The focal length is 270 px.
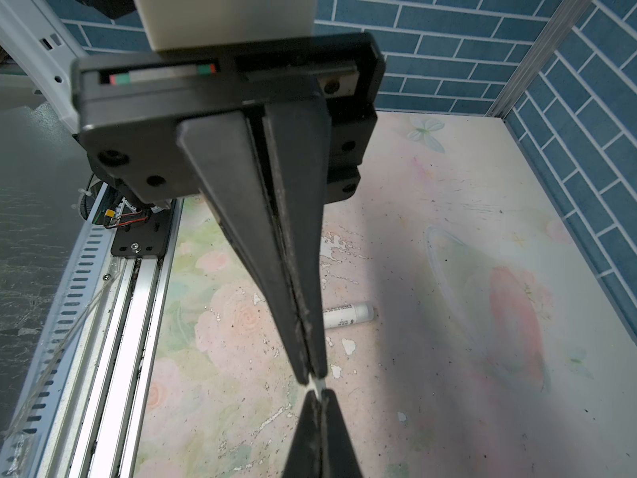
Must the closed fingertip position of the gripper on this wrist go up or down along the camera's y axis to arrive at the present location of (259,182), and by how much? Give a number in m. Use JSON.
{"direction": "up", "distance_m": 0.069}

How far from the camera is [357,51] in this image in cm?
10.0

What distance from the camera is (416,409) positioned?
1.098 ft

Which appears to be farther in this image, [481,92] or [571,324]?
[481,92]

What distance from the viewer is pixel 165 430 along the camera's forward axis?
0.965 ft

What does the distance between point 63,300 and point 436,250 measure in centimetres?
54.9

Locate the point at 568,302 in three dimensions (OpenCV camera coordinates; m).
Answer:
(0.413, 0.098, 0.442)

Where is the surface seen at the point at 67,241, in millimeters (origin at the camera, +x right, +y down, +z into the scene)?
(-364, 5, 387)

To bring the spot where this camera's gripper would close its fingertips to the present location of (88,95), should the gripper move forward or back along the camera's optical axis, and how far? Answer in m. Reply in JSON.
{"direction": "back", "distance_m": 0.018}

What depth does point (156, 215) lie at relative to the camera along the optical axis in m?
0.416

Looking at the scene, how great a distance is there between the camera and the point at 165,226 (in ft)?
1.341

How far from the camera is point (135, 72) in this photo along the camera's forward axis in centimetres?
7.9

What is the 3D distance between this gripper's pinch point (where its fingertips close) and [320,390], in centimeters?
1.1

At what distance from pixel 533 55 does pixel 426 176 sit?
374 millimetres

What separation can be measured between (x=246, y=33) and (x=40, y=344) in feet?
1.410

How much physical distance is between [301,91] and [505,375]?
1.470 feet

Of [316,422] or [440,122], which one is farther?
[440,122]

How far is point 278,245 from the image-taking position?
0.079 metres

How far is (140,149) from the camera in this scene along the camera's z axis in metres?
0.083

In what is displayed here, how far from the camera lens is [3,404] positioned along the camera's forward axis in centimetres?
28.7

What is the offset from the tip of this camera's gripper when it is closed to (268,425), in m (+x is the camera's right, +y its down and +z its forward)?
(-0.057, 0.151, 0.215)

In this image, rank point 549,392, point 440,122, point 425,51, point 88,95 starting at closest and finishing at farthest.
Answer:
point 88,95 → point 549,392 → point 425,51 → point 440,122

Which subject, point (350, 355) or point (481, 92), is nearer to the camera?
point (350, 355)

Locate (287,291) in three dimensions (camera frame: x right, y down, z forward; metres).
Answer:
(-0.009, 0.015, 0.078)

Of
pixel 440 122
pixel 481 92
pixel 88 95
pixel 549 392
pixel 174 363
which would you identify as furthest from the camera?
pixel 481 92

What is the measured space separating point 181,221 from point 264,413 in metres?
0.291

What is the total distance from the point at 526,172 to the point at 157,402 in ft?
2.510
